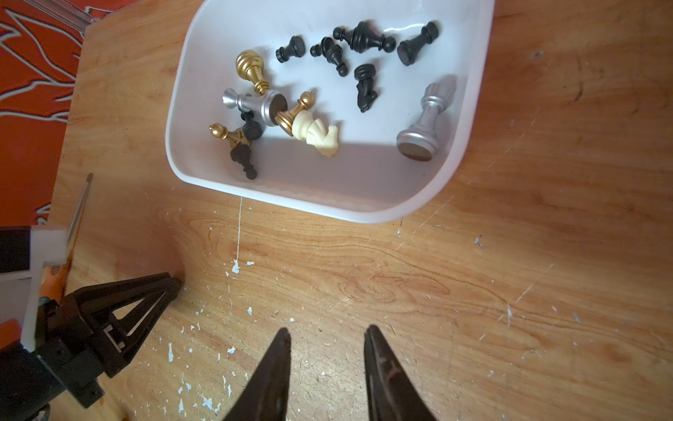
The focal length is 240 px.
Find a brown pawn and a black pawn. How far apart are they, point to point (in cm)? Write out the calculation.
Brown pawn: at (307, 100), depth ≈ 21.9 cm
Black pawn: at (410, 47), depth ≈ 17.6 cm
Difference in the image plane ≈ 8.3 cm
Depth difference = 21.9 - 17.6 = 4.3 cm
Straight-line distance = √(difference in the image plane² + depth difference²) = √(8.3² + 4.3²) = 9.3 cm
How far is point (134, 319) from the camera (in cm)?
24.2
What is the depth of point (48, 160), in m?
0.533
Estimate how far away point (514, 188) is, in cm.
15.2
